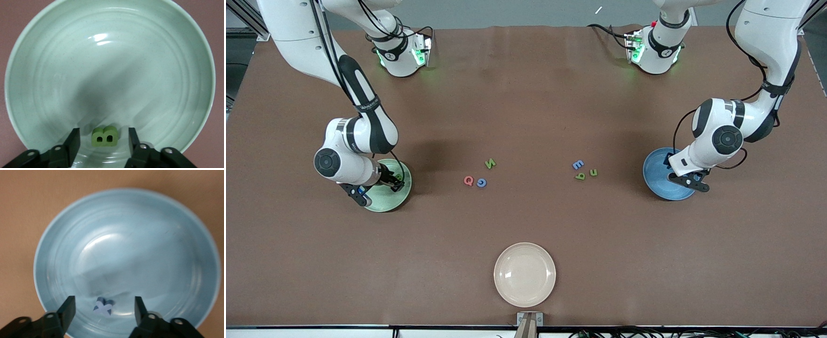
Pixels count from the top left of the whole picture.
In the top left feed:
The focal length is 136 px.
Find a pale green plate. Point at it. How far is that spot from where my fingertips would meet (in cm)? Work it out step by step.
Where the fingertips would meet: at (103, 133), depth ≈ 16.4 cm
Pale green plate: at (42, 70), depth ≈ 13.1 cm
Ahead = object depth − fingertip depth = 13.1 − 16.4 = -3.3 cm
Right of the fingertips ≈ -5.8 cm
Down from the fingertips ≈ -7.4 cm
Straight-line distance = √(ahead² + right² + down²) = √((-3.3)² + (-5.8)² + (-7.4)²) = 10.0 cm
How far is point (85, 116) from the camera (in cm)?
15.5
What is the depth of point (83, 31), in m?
0.127
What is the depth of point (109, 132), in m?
0.157
